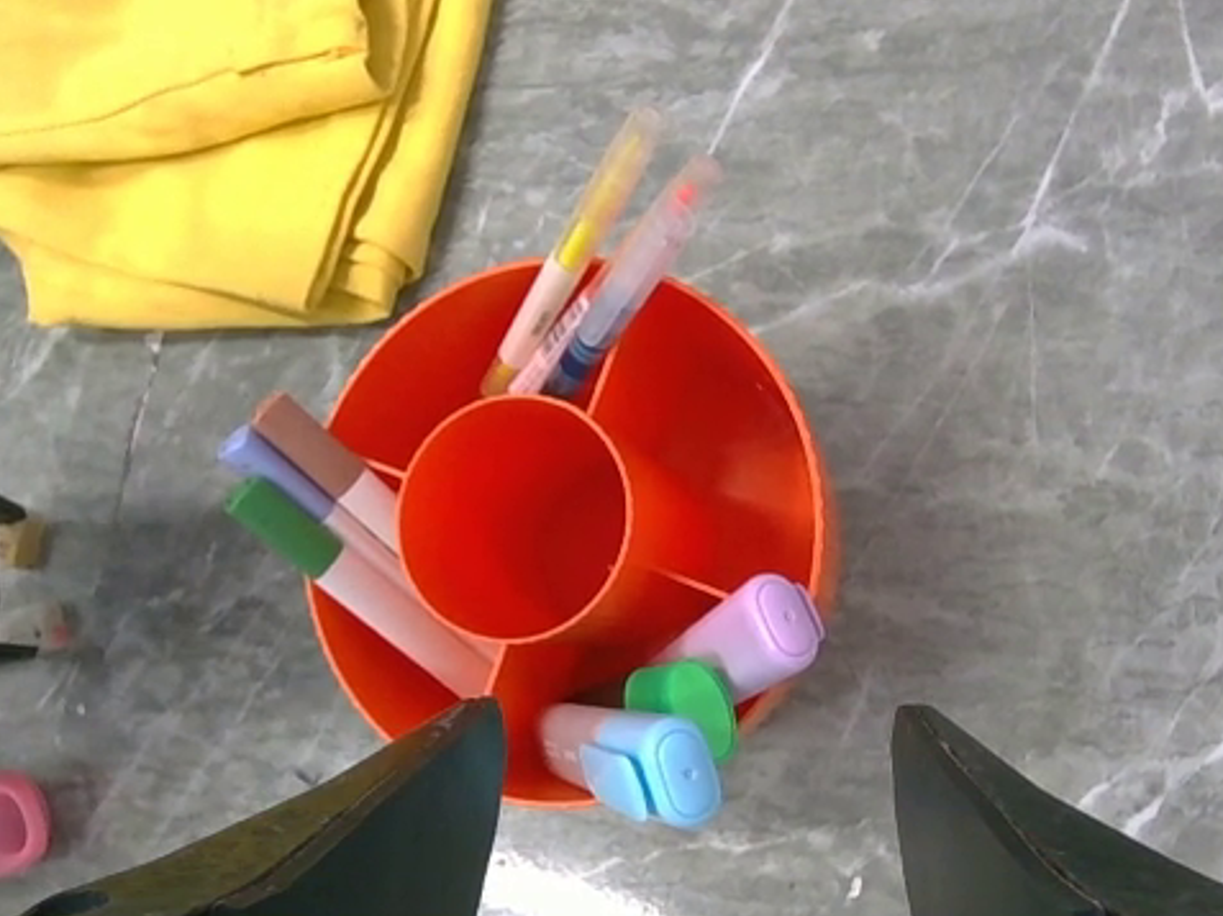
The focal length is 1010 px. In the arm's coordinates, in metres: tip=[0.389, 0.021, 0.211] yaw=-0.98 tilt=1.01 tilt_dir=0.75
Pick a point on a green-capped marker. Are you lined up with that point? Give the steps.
Green-capped marker: pixel (683, 688)
Going straight down, the gripper lands at: (866, 720)
Error right in the picture ~ -0.028 m
Error up in the picture ~ 0.008 m
Picture right, in the arm's axes = (cos(yaw), sin(yaw)) = (cos(-0.98), sin(-0.98)) = (0.557, -0.830)
Picture up, in the arm's axes = (-sin(yaw), cos(yaw)) = (0.830, 0.557)
Move = error right * picture right + error up * picture up = -0.028 * (0.557, -0.830) + 0.008 * (0.830, 0.557) = (-0.009, 0.028) m
Target = tip + move = (0.389, 0.021) + (-0.009, 0.028) = (0.380, 0.049) m
Length of the move = sqrt((-0.009)**2 + 0.028**2) = 0.029 m
Lined up (within 0.02 m)? 0.029 >= 0.02, so no
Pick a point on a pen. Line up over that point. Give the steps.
Pen: pixel (601, 201)
Going straight down, the gripper lands at: (866, 720)
Error right in the picture ~ -0.046 m
Error up in the picture ~ 0.125 m
Picture right, in the arm's axes = (cos(yaw), sin(yaw)) = (cos(-0.98), sin(-0.98)) = (0.557, -0.830)
Picture up, in the arm's axes = (-sin(yaw), cos(yaw)) = (0.830, 0.557)
Move = error right * picture right + error up * picture up = -0.046 * (0.557, -0.830) + 0.125 * (0.830, 0.557) = (0.078, 0.108) m
Target = tip + move = (0.389, 0.021) + (0.078, 0.108) = (0.467, 0.129) m
Length of the move = sqrt(0.078**2 + 0.108**2) = 0.133 m
Already lined up (within 0.02 m)? 0.133 >= 0.02, so no
